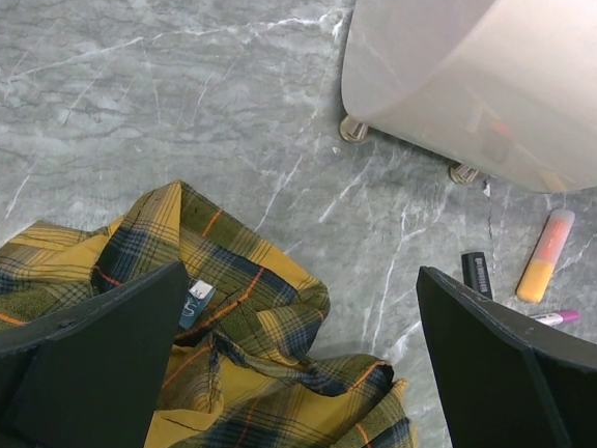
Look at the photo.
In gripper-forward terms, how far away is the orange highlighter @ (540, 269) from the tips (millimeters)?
The orange highlighter @ (540, 269): 151 mm.
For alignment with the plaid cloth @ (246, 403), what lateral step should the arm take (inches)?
Probably 1.6 in to the left.
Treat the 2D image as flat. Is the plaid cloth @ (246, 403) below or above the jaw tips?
The plaid cloth @ (246, 403) appears below the jaw tips in the 2D image.
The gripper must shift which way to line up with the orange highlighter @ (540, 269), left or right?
Right, judging by the image.
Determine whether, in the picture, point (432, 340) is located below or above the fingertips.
In the picture, point (432, 340) is below the fingertips.
